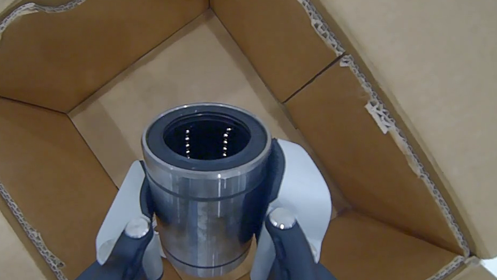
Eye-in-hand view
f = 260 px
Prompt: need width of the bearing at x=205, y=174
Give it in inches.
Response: ~1.8 in

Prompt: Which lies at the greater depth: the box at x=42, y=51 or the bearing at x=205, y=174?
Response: the box

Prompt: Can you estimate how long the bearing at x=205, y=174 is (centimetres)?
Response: ~8.0 cm

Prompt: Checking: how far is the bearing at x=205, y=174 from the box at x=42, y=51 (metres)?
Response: ~0.200 m

